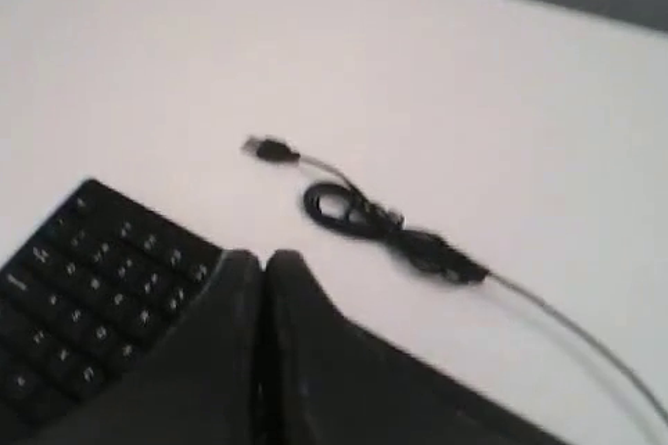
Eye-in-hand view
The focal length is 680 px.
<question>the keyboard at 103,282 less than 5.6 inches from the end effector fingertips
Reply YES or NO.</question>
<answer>NO.</answer>
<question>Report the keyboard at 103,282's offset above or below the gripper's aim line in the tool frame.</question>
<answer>Down by 5.3 inches.</answer>
